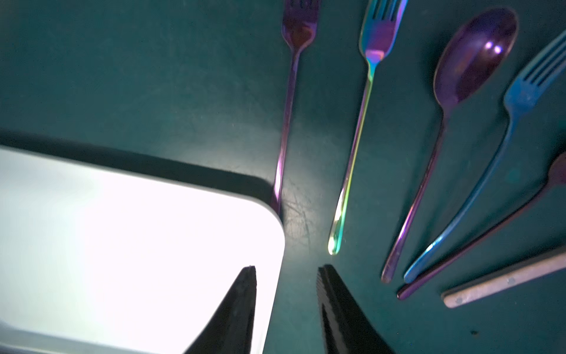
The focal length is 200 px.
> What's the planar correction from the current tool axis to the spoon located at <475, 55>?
Right: 11.4 centimeters, up: 9.4 centimeters
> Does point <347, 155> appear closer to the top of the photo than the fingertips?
Yes
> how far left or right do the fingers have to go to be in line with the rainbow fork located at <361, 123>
Right: 5.5 centimeters
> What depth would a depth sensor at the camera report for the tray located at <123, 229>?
18.1 centimeters
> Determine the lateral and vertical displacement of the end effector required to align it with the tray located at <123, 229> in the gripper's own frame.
Left: 15.1 centimeters, down: 3.6 centimeters
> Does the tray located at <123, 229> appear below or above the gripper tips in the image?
Above
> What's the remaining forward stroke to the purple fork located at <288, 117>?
9.1 centimeters
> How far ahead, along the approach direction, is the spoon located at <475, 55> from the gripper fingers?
7.9 centimeters
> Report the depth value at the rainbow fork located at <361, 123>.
15.0 centimeters
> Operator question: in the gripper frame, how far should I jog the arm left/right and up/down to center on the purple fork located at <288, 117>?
Left: 0.1 centimeters, up: 5.6 centimeters
